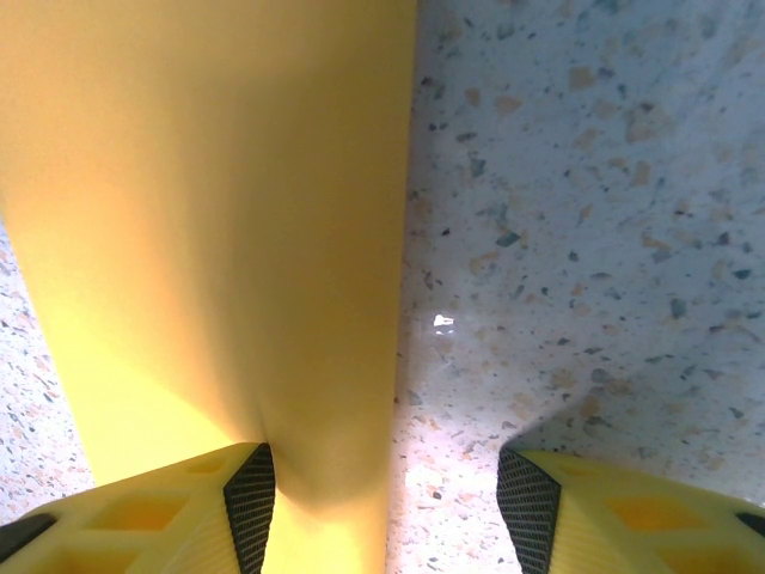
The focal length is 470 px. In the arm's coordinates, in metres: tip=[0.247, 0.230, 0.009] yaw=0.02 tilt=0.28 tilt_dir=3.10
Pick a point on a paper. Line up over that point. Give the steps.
Paper: pixel (204, 215)
Where the gripper would land: (395, 454)
Offset right in the picture ~ -0.033 m
Offset up in the picture ~ 0.049 m
Picture right, in the arm's axes = (cos(yaw), sin(yaw)) = (cos(0.02), sin(0.02)) = (1.000, 0.020)
Picture up, in the arm's axes = (-sin(yaw), cos(yaw)) = (-0.020, 1.000)
Move = offset right * picture right + offset up * picture up = -0.033 * (1.000, 0.020) + 0.049 * (-0.020, 1.000) = (-0.034, 0.048) m
Goal = tip + move = (0.247, 0.230) + (-0.034, 0.048) = (0.213, 0.278) m
Distance to move = sqrt((-0.034)**2 + 0.048**2) = 0.059 m
Lined up to begin with (within 0.02 m)? 0.059 >= 0.02, so no
